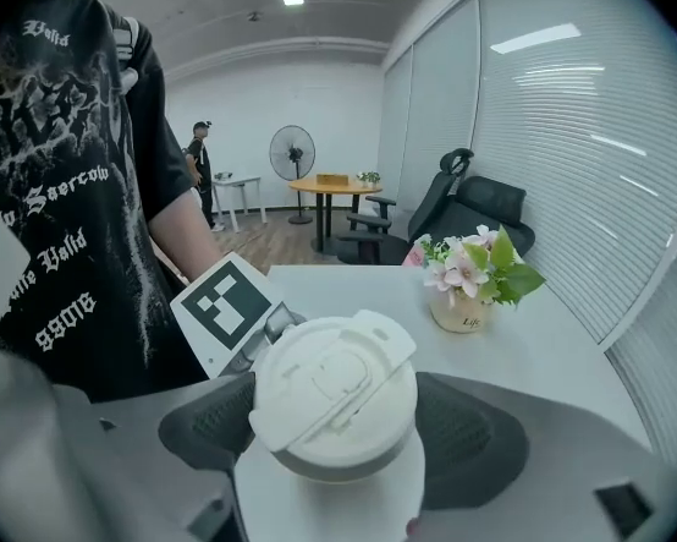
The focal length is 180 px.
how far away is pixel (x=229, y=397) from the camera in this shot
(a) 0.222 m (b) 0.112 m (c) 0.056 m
c
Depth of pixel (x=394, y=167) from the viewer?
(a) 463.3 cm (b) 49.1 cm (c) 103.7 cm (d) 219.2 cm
d
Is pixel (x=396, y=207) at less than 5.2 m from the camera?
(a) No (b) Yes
b
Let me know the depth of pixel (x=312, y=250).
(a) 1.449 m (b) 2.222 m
b
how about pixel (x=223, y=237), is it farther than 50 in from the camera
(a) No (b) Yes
b
